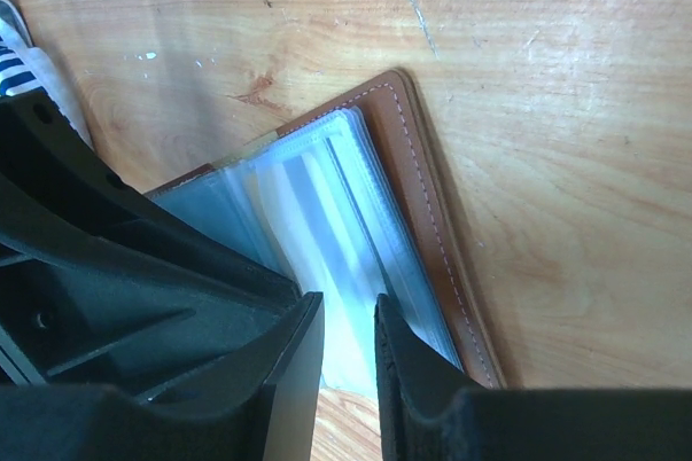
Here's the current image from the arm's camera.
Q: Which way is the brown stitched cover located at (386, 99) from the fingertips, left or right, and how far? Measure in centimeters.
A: My estimate is 1.1 centimeters right.
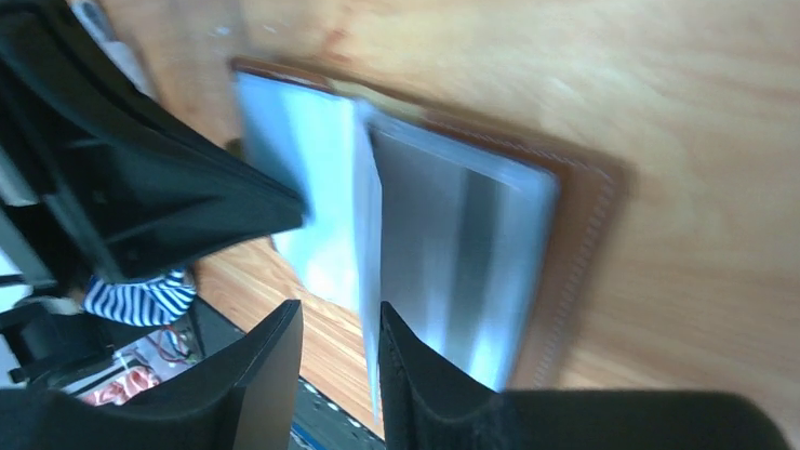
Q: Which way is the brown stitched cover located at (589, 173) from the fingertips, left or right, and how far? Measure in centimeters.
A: My estimate is 6.4 centimeters right.
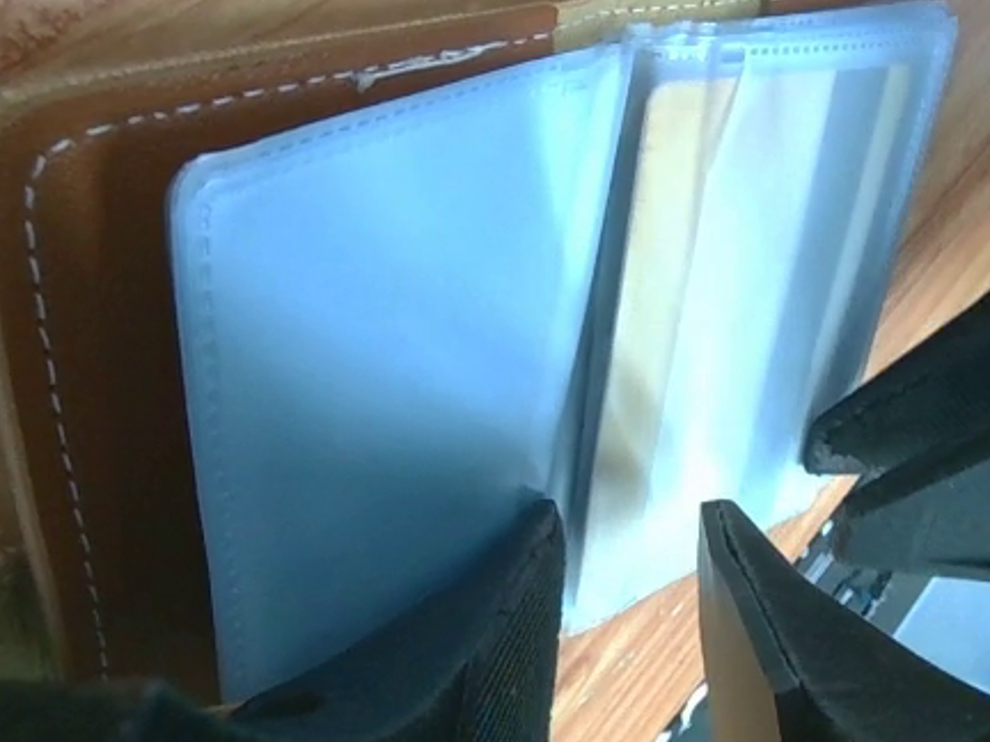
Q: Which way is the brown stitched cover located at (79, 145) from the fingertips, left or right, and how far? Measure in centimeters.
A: My estimate is 4.2 centimeters left.
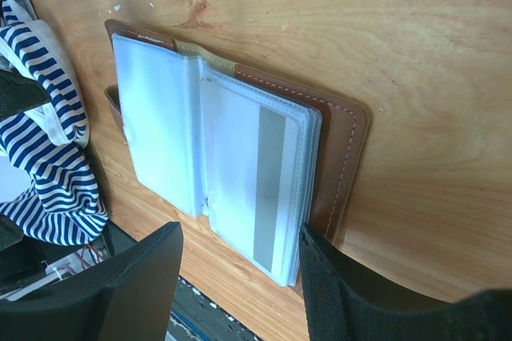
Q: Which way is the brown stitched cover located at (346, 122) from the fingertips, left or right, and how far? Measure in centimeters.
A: My estimate is 3.9 centimeters right.
